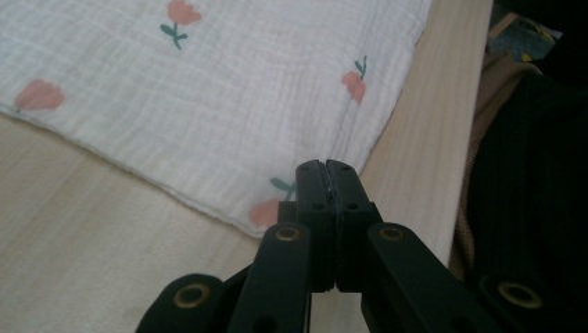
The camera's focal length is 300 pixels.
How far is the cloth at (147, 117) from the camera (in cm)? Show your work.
Real span ~ 15.8 cm
Opposite edges: (14, 117), (388, 117)
Span in the image = 388 - 14 = 374 px
Depth = focal length * real span / span in the image = 300 * 15.8 / 374 = 12.7 cm
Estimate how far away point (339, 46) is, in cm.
16.1
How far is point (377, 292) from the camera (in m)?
0.069
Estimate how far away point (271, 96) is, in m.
0.141
